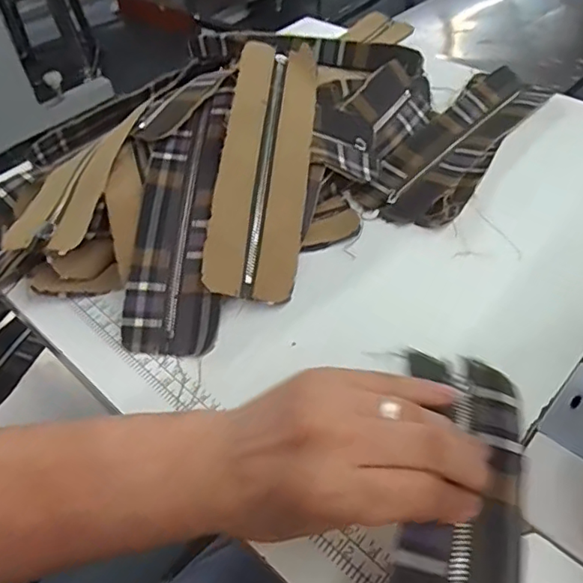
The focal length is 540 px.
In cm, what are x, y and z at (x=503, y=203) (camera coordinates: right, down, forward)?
(17.9, -7.4, 45.7)

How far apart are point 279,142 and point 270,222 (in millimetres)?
73

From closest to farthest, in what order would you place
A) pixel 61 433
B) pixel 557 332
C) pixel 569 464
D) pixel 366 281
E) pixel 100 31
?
1. pixel 61 433
2. pixel 569 464
3. pixel 557 332
4. pixel 366 281
5. pixel 100 31

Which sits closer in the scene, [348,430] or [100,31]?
[348,430]

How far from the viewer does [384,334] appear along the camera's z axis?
1.246 feet

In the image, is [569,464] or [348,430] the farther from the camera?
[569,464]

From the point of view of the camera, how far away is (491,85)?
552mm

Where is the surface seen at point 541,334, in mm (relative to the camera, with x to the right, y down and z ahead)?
(171, 29, 371)

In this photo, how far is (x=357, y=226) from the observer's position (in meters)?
0.442

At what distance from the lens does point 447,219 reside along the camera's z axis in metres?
0.437

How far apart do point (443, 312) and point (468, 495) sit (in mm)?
171

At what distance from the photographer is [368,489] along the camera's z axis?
0.691ft

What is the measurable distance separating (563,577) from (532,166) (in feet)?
1.122

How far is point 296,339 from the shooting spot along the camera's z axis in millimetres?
380

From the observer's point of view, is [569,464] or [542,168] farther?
[542,168]

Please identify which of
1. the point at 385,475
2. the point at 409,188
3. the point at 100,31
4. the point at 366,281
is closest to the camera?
the point at 385,475

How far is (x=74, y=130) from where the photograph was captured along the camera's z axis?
21.19 inches

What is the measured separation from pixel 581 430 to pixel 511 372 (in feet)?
0.171

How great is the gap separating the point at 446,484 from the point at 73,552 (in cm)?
16.9

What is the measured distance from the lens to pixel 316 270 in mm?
413

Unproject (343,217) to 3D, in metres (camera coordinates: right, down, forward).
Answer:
(0.043, -0.061, 0.446)

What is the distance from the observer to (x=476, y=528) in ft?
0.822

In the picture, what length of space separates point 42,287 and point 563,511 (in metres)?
0.373
